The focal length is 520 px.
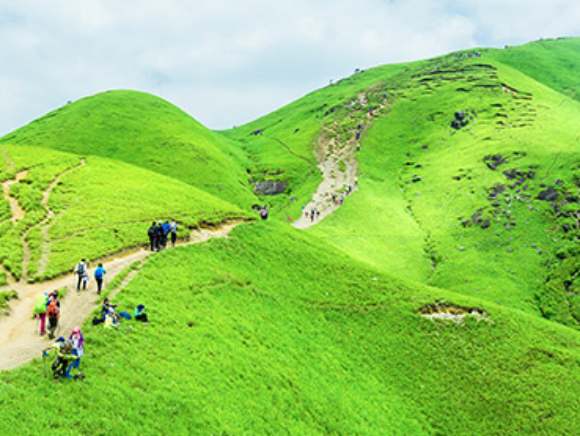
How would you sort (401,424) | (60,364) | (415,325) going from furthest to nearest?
(415,325)
(401,424)
(60,364)

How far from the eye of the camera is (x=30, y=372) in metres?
30.1

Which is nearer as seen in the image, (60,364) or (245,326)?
(60,364)

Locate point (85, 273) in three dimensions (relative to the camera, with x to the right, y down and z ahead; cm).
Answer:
(-1623, 433, 4244)

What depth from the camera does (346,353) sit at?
48.5 m

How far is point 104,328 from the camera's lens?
35.6m

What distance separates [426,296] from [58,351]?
1543 inches

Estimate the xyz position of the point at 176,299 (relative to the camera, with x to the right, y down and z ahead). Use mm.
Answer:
(-9232, 6673, 43536)

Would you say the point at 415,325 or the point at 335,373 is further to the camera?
the point at 415,325

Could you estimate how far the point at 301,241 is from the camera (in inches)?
2554

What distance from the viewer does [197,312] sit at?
141 feet

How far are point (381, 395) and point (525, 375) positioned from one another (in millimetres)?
14631

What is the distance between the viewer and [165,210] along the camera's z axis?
65007 millimetres

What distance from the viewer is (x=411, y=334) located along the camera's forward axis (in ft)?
171

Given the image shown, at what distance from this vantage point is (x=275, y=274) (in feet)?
186

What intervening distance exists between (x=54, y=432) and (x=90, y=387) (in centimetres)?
389

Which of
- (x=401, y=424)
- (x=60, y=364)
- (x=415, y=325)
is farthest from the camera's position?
(x=415, y=325)

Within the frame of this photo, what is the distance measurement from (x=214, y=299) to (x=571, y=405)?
32805 mm

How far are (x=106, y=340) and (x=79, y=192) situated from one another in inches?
1465

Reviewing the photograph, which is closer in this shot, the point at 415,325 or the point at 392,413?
the point at 392,413

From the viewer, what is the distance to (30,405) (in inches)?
1069

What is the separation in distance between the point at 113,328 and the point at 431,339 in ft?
101

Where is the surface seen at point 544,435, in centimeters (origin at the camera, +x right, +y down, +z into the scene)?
(2132, 1807, 4336)
